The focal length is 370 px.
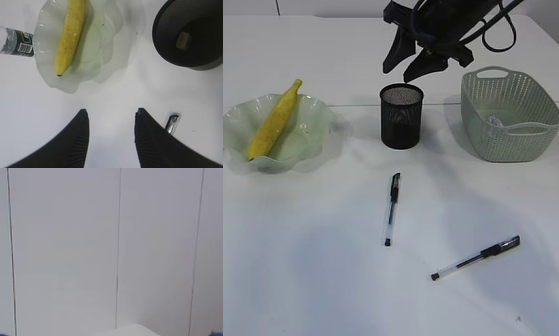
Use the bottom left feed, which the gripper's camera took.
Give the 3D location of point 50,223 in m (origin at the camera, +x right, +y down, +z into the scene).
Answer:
(-0.201, -0.090, 1.198)

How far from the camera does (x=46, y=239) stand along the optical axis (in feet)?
3.956

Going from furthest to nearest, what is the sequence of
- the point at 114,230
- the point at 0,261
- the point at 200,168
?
the point at 200,168
the point at 114,230
the point at 0,261

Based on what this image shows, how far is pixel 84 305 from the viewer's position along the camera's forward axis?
1.357m

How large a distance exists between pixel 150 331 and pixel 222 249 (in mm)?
525

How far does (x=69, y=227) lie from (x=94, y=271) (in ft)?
0.653

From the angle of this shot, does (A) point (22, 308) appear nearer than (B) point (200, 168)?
Yes

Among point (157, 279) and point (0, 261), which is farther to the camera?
point (157, 279)

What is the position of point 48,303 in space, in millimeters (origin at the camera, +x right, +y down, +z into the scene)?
(-219, 177, 1270)

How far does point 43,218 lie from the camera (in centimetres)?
118.0

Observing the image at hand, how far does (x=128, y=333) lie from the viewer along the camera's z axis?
1448mm

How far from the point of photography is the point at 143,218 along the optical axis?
140.2 cm

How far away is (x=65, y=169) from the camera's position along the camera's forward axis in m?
1.181

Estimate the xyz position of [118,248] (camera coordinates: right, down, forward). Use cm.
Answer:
(2.8, -1.4, 137.7)

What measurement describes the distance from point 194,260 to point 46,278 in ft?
2.265

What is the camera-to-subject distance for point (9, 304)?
1191mm

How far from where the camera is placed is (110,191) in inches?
50.94

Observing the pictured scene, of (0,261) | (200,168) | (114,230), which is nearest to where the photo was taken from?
(0,261)

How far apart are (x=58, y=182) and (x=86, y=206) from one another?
0.133m

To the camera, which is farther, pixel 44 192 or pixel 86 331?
pixel 86 331

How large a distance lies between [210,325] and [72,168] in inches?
41.48

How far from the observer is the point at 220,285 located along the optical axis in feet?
5.784

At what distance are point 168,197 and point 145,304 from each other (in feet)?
1.451
